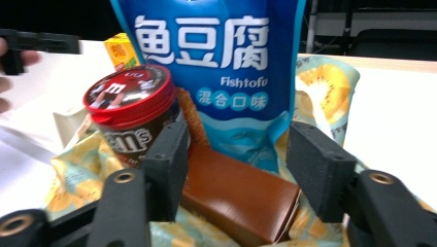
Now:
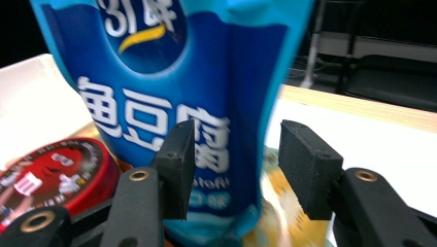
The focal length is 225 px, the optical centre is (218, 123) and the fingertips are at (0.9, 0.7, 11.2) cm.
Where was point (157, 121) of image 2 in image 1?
[207, 39]
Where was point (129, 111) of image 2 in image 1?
[181, 36]
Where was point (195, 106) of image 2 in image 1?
[241, 16]
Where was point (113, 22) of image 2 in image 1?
out of view
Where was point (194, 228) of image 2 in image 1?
[236, 138]
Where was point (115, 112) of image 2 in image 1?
[168, 41]
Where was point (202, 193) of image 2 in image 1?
[246, 95]
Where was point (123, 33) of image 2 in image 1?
out of view
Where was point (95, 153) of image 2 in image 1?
[159, 70]
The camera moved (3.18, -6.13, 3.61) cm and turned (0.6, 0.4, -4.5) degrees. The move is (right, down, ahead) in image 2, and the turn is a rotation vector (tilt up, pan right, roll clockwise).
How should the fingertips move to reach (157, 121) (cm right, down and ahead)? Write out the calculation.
Match in image 1: (207, 39)
Lens distortion: small
Corrected for the turn = (207, 39) rotated by (-0.6, -0.4, 4.5) degrees = (212, 41)
Shift in y = 41 - 121 = -80 px
Pixels from centre = 41 - 123 = -82 px
Depth = (focal length * move down - pixels from centre * move ahead) / shift = (225 * (-6.13) - (-82) * 3.61) / (-80) = (-1379.25 - (-296.02)) / (-80) = -1083.23 / (-80) = 13.5 cm
Right of the camera = (x - centre x) * depth / focal length = (157 - 218) * 13.5 / 225 = -3.7 cm
Down from the camera = (y - centre y) * depth / focal length = (121 - 123) * 13.5 / 225 = -0.1 cm
Offset = (right, down, depth) - fingertips = (-3.7, -0.1, 13.5) - (0.9, 0.7, 11.2) = (-4.6, -0.8, 2.3) cm
If I closed now, would that point be between the fingertips? no
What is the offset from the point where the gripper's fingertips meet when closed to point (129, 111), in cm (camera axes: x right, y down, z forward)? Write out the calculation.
Match in image 1: (181, 36)
Lens distortion: small
Corrected for the turn = (181, 36) rotated by (-0.6, -0.4, 4.5) degrees = (186, 36)
Shift in y = 36 - 111 = -75 px
Pixels from centre = 36 - 123 = -87 px
Depth = (focal length * move down - pixels from centre * move ahead) / shift = (225 * (-6.13) - (-87) * 3.61) / (-75) = (-1379.25 - (-314.07)) / (-75) = -1065.18 / (-75) = 14.2 cm
Right of the camera = (x - centre x) * depth / focal length = (129 - 218) * 14.2 / 225 = -5.6 cm
Down from the camera = (y - centre y) * depth / focal length = (111 - 123) * 14.2 / 225 = -0.8 cm
Offset = (right, down, depth) - fingertips = (-5.6, -0.8, 14.2) - (0.9, 0.7, 11.2) = (-6.5, -1.5, 3.0) cm
If I closed now, would that point be between the fingertips? no
